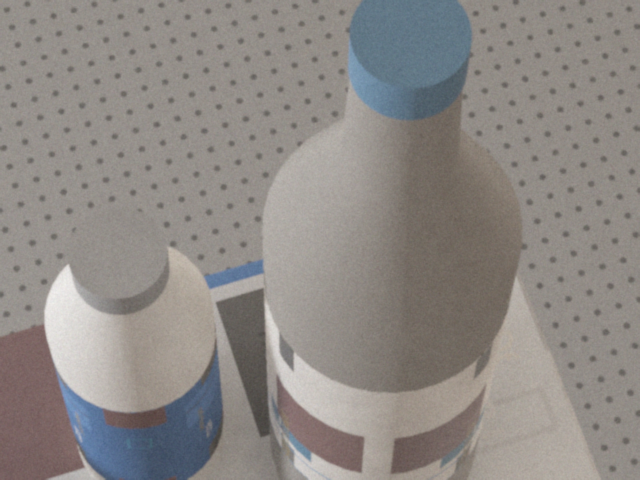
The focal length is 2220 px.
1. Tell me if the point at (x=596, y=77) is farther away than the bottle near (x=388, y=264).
yes
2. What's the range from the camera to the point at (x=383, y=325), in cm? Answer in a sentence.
In this image, the depth of the point at (x=383, y=325) is roughly 62.6 cm.
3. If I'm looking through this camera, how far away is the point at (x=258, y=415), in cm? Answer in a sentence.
In camera coordinates, the point at (x=258, y=415) has a depth of 82.0 cm.
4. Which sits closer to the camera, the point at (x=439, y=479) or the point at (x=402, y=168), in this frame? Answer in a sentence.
From the camera's viewpoint, the closer of the point at (x=439, y=479) and the point at (x=402, y=168) is the point at (x=402, y=168).
